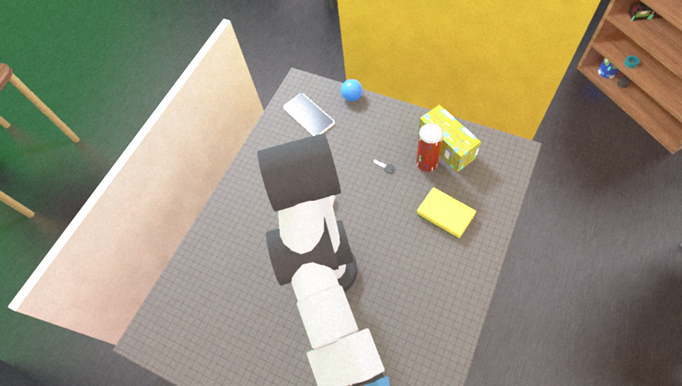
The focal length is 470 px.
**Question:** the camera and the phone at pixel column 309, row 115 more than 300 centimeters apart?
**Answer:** No

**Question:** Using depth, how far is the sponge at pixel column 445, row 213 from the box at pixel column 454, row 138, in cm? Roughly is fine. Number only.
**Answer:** 18

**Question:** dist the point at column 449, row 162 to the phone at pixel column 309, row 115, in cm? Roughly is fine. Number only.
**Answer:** 38

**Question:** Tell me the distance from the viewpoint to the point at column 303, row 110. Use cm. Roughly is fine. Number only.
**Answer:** 126

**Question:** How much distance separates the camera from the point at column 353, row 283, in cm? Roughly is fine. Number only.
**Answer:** 103

